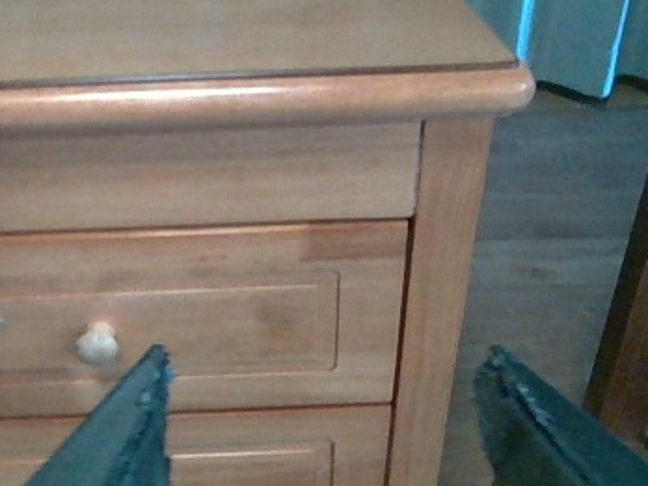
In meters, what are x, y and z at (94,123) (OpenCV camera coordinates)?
(-0.116, -0.060, 0.363)

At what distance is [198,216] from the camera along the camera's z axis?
416mm

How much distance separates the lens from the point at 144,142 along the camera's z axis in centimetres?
38.3

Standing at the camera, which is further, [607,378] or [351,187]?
[607,378]

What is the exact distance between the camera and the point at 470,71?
15.09 inches

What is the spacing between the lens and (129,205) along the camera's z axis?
0.406 meters

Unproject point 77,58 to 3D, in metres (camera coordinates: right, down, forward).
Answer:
(-0.133, -0.100, 0.385)

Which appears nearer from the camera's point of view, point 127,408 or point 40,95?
point 127,408

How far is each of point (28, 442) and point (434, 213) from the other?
32.2 cm

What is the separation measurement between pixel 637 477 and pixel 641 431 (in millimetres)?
782

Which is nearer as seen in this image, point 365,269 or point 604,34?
point 365,269

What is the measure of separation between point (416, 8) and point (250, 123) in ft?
0.506

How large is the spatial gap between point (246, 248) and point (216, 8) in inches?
6.22

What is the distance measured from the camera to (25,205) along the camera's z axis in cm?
39.9

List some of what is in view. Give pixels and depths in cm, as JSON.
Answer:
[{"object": "drawer", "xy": [90, 313], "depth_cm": 44.8}]

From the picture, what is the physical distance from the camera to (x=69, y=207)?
403 mm

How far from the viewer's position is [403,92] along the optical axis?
0.376m

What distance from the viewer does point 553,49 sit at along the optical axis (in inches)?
60.22
